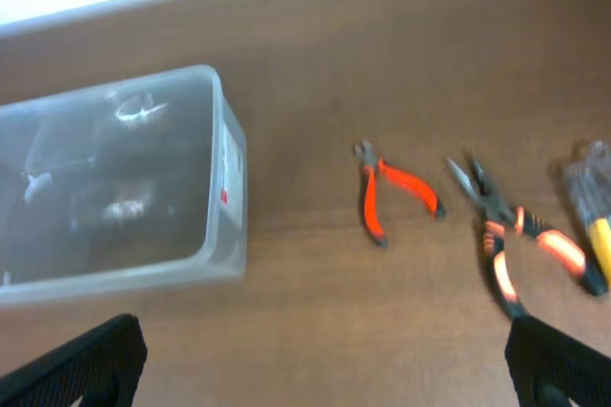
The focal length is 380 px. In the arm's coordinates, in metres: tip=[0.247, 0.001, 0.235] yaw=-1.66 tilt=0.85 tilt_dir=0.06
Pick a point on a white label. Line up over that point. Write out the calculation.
White label: at (231, 187)
Spot straight below the gripper: (374, 352)
Offset right in the image ≈ -0.119 m
Offset up in the image ≈ 0.138 m
Image right, in the arm's axes = (cos(yaw), sin(yaw)) = (cos(-1.66), sin(-1.66)) = (-0.089, -0.996)
Image up, in the arm's axes = (-sin(yaw), cos(yaw)) = (0.996, -0.089)
Move = offset right · image right + offset up · image up = -0.119 · (-0.089, -0.996) + 0.138 · (0.996, -0.089) = (0.148, 0.106) m
Goal = tip + move = (0.247, 0.001) + (0.148, 0.106) = (0.395, 0.107) m
Distance to move = √(0.148² + 0.106²) = 0.182 m
Lined up already (within 0.02 m)? 0.182 ≥ 0.02, so no
